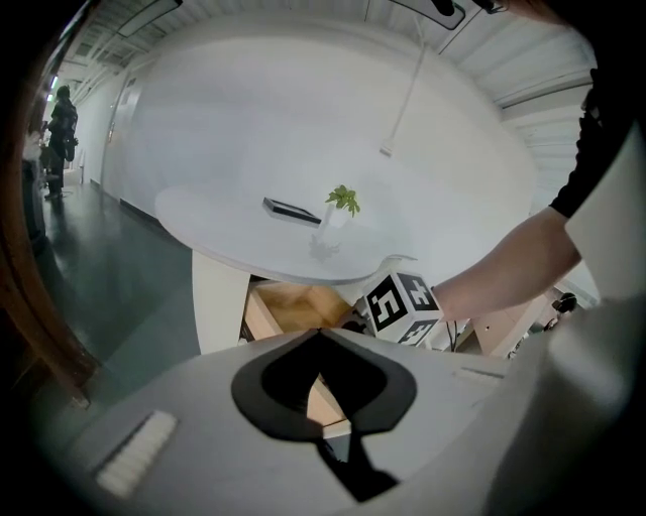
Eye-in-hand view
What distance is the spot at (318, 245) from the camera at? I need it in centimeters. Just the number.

26.8

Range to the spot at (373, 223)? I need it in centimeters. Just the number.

109.4

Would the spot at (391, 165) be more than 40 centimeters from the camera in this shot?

Yes

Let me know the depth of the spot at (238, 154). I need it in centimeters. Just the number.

95.6

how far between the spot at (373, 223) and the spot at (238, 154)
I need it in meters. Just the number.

1.163

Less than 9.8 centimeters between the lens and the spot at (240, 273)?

No

